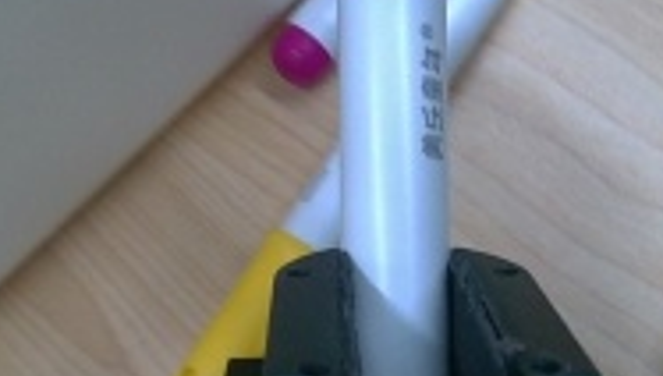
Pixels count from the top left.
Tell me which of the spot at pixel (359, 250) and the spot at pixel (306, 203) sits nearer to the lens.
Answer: the spot at pixel (359, 250)
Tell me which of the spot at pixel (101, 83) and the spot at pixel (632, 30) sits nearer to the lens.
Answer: the spot at pixel (101, 83)
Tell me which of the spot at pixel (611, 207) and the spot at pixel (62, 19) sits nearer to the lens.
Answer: the spot at pixel (62, 19)
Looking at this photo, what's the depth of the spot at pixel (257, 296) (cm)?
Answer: 16.6 centimeters
